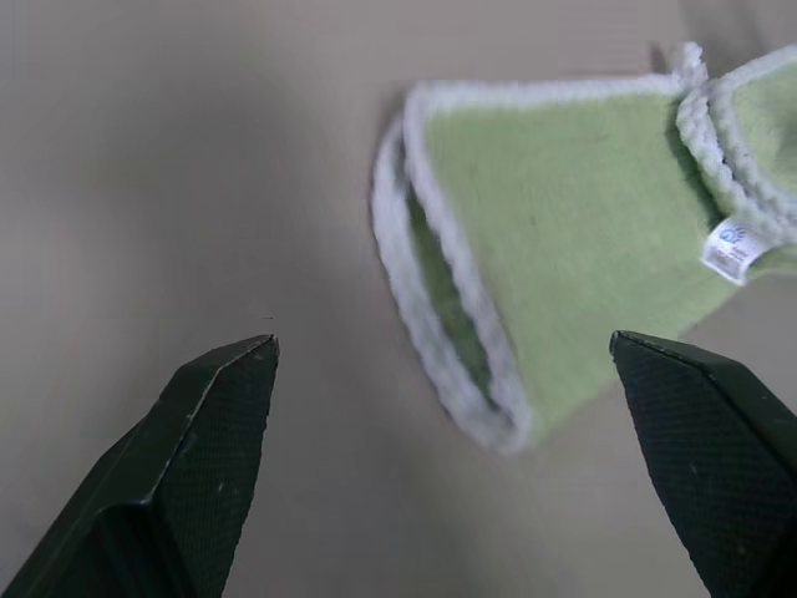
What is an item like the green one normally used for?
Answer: Wiping and cleaning surfaces.
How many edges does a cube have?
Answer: Twelve.
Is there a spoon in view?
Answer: No, there isn't.
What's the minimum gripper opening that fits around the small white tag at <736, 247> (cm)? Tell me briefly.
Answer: In reality, the small white tag at <736, 247> is 2.3 cm wide.
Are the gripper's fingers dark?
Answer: Yes, they are.
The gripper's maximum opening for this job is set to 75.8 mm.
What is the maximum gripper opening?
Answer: The maximum gripper opening is 75.8 mm.
